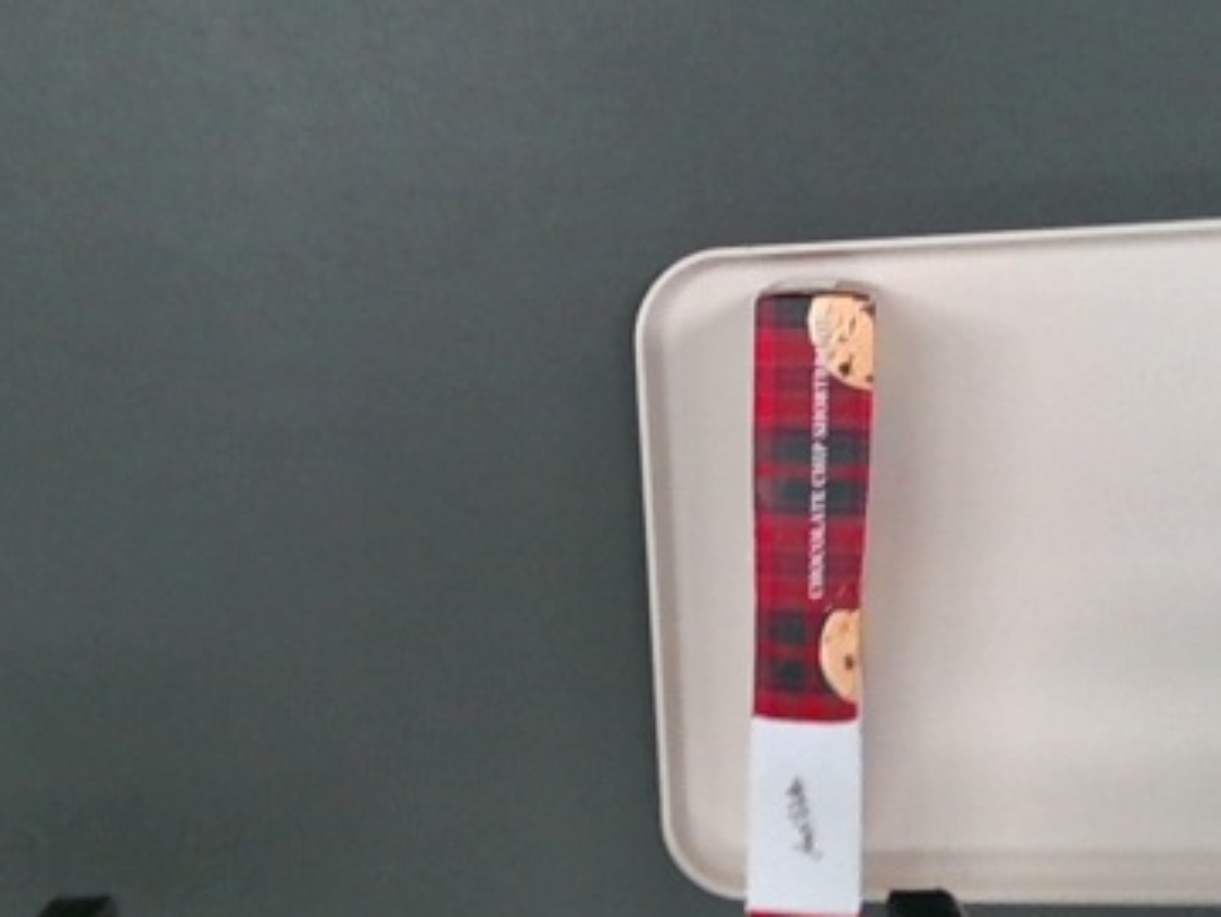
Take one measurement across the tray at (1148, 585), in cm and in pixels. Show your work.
Actual size: about 26.3 cm
Endpoints: (1148, 228), (1148, 905)
Size in pixels = 905 - 228 = 677 px
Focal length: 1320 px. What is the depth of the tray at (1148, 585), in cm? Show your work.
Distance from the camera = focal length * actual size / size in pixels = 1320 * 26.3 / 677 = 51.3 cm
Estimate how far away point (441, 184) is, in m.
0.519
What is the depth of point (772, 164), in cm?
49.8
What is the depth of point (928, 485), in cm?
50.4
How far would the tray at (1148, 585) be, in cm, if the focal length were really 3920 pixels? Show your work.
Distance from the camera = focal length * actual size / size in pixels = 3920 * 26.3 / 677 = 152.3 cm
